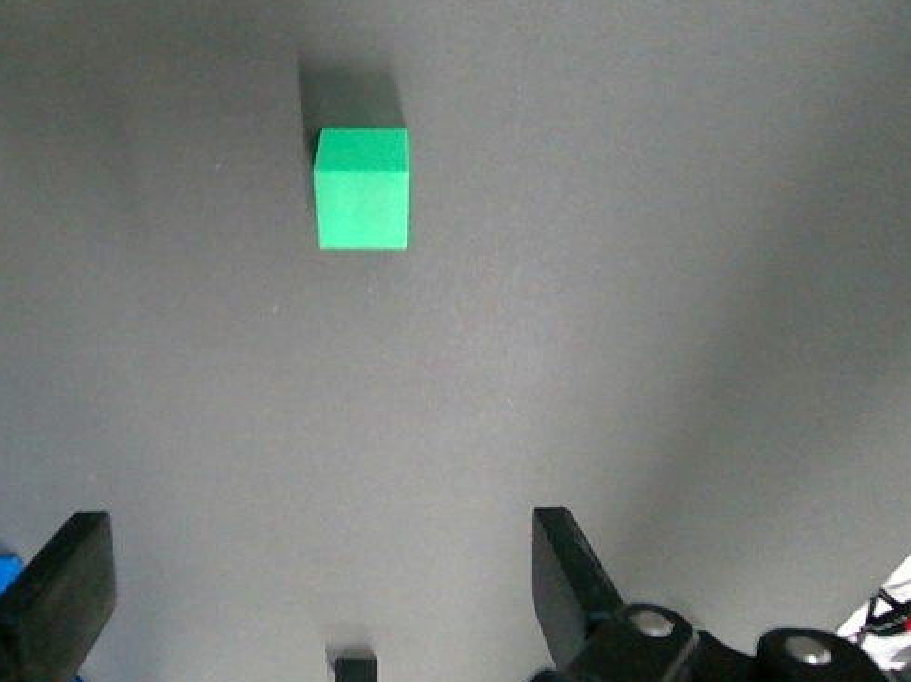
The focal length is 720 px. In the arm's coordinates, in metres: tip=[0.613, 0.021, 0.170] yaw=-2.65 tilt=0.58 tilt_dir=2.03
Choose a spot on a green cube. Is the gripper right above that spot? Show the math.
Green cube: pixel (361, 164)
Spot straight below the gripper: (346, 219)
Gap right in the image ≈ 0.006 m
Gap up in the image ≈ 0.020 m
Image right, in the arm's axes = (cos(yaw), sin(yaw)) = (cos(-2.65), sin(-2.65)) = (-0.882, -0.472)
Image up, in the arm's axes = (-sin(yaw), cos(yaw)) = (0.472, -0.882)
Move = gap right × image right + gap up × image up = 0.006 × (-0.882, -0.472) + 0.020 × (0.472, -0.882) = (0.004, -0.020) m
Goal = tip + move = (0.613, 0.021) + (0.004, -0.020) = (0.617, 0.001) m
Distance to move = √(0.004² + (-0.020)²) = 0.02040 m
Lined up (within 0.02 m)? 0.02040 ≥ 0.02, so no
